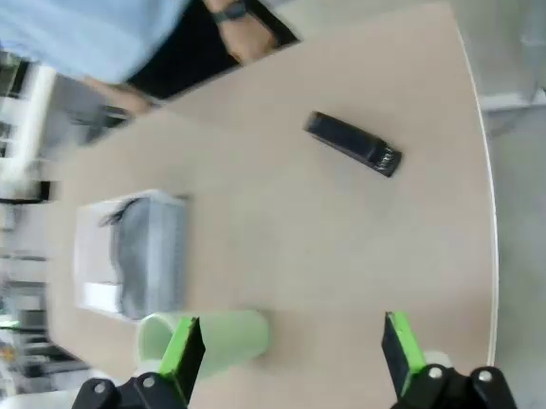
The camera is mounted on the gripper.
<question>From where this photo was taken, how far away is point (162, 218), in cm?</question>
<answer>51.7 centimeters</answer>
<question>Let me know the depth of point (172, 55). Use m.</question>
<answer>0.631 meters</answer>
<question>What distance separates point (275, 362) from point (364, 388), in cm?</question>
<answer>12.9 centimeters</answer>
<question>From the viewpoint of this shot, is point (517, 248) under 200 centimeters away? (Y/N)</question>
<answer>Y</answer>
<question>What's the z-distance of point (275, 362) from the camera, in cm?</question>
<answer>43.0 centimeters</answer>
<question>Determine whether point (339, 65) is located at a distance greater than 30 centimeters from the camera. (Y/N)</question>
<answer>Y</answer>
